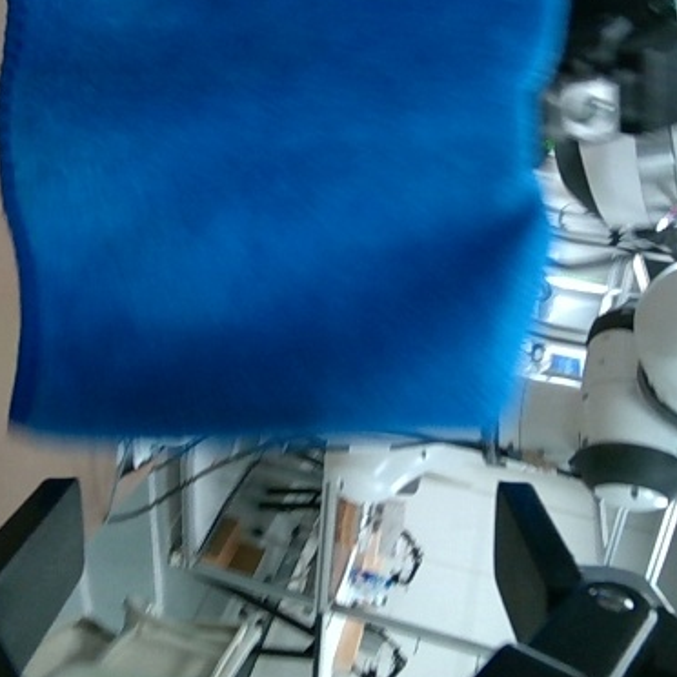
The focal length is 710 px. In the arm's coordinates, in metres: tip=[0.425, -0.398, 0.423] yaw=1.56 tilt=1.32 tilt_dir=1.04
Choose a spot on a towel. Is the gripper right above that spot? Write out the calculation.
Towel: at (273, 77)
Spot straight below the gripper: left of the picture
Gap right in the picture ~ 0.022 m
Gap up in the picture ~ 0.099 m
Picture right, in the arm's axes = (cos(yaw), sin(yaw)) = (cos(1.56), sin(1.56)) = (0.011, 1.000)
Picture up, in the arm's axes = (-sin(yaw), cos(yaw)) = (-1.000, 0.011)
Move = gap right * picture right + gap up * picture up = 0.022 * (0.011, 1.000) + 0.099 * (-1.000, 0.011) = (-0.099, 0.023) m
Target = tip + move = (0.425, -0.398) + (-0.099, 0.023) = (0.326, -0.375) m
Length of the move = sqrt((-0.099)**2 + 0.023**2) = 0.102 m
Lined up (within 0.02 m)? 0.102 >= 0.02, so no
